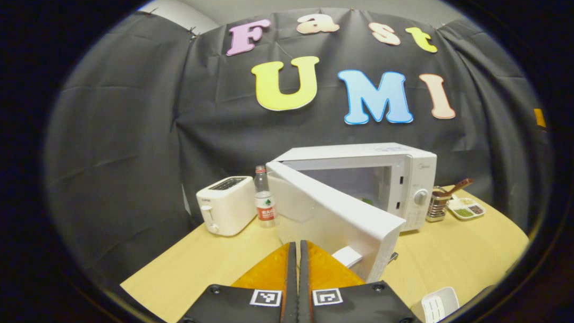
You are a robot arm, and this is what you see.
Quick one: depth of the spot at (x=232, y=145)?
a) 1686 mm
b) 839 mm
b
Quick one: depth of the spot at (x=377, y=102)?
a) 324 mm
b) 687 mm
b
Quick one: depth of the spot at (x=220, y=277)?
a) 311 mm
b) 169 mm
a
Quick one: depth of the spot at (x=360, y=89)?
a) 2728 mm
b) 1096 mm
c) 1729 mm
d) 695 mm
d
Quick one: depth of the spot at (x=175, y=115)?
a) 1745 mm
b) 835 mm
b
Quick one: depth of the spot at (x=373, y=107)?
a) 192 mm
b) 101 mm
c) 366 mm
d) 696 mm
d
Could you tell me how far apart the spot at (x=232, y=145) and the spot at (x=377, y=102) really are?
a) 763 mm
b) 1218 mm
a
